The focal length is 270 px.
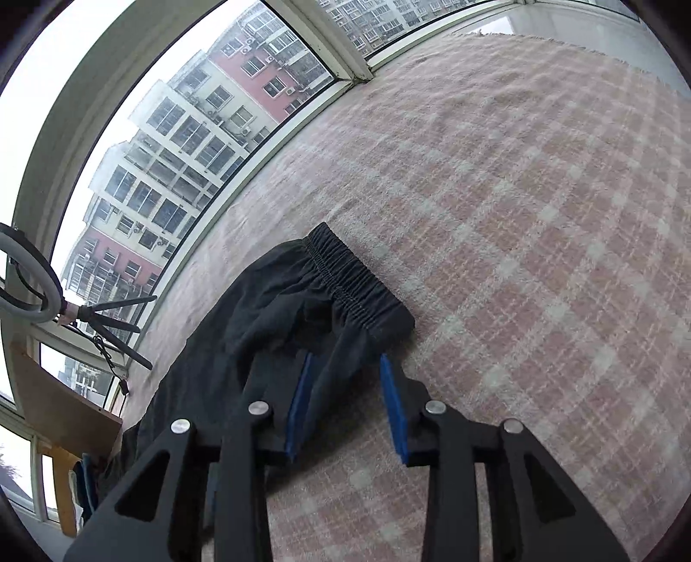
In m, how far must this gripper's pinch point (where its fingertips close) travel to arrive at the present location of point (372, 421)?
0.045

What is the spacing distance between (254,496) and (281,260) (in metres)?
0.189

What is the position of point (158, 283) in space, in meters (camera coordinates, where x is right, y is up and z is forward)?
(-0.421, 0.012, 0.487)

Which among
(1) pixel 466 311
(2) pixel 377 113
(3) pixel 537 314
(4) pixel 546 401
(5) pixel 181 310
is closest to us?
(4) pixel 546 401

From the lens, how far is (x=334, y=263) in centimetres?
18.6

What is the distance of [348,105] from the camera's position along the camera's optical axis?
35.4cm

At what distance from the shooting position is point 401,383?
92 millimetres

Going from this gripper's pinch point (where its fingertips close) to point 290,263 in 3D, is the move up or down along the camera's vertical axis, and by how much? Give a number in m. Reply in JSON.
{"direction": "up", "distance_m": 0.056}

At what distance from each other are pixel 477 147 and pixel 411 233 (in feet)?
0.324

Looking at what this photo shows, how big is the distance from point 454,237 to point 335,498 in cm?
18.4

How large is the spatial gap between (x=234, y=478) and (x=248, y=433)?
0.017 metres

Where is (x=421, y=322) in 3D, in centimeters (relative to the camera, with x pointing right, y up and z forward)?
(4.4, -2.0, 15.2)

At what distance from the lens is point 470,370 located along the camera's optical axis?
0.406 feet

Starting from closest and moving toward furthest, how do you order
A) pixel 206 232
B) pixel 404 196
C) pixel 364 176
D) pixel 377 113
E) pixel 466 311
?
pixel 466 311 < pixel 404 196 < pixel 364 176 < pixel 377 113 < pixel 206 232

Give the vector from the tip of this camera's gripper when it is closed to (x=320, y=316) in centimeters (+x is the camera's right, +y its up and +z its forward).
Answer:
(-1.8, 1.8, 4.6)

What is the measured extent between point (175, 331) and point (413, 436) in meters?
0.418

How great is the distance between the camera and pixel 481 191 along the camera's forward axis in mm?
162

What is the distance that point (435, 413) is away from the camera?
0.240 ft

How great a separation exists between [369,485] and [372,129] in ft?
1.115

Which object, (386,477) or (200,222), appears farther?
(200,222)

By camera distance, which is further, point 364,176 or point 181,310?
point 181,310

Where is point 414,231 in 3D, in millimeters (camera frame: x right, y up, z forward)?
(48, 41, 182)

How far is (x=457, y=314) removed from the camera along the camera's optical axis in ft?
0.464

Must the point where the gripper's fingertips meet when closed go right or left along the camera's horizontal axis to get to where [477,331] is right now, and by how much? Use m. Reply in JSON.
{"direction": "right", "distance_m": 0.069}

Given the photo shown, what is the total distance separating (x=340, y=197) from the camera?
0.248 metres

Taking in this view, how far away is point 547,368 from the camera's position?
100 mm

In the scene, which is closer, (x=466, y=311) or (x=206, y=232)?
(x=466, y=311)
